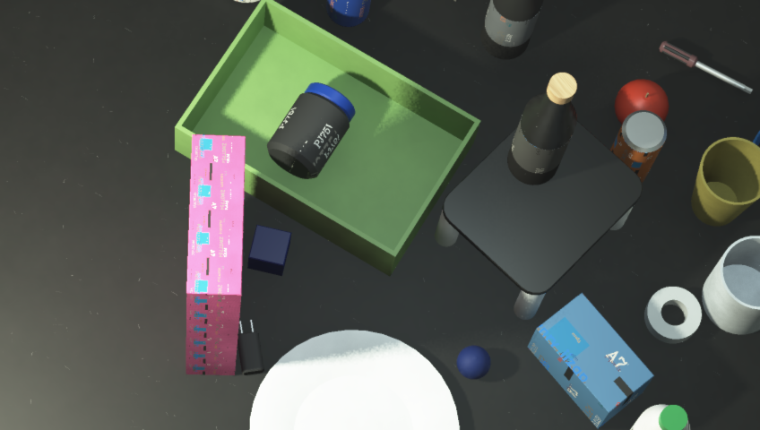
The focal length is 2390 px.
Report the depth value at the screwdriver at (694, 62). No need to be exact.
Answer: Roughly 10 feet.
I'm wondering whether the block at (269, 250) is less wide than 0.3 feet. Yes or no?
Answer: Yes.
Estimate the distance between the camera and the box at (214, 253). No need to be exact.
Answer: Roughly 8 feet.
Could you tell me whether the box at (214, 253) would fit into a gap 0.11 feet wide? Yes or no?
Answer: No.
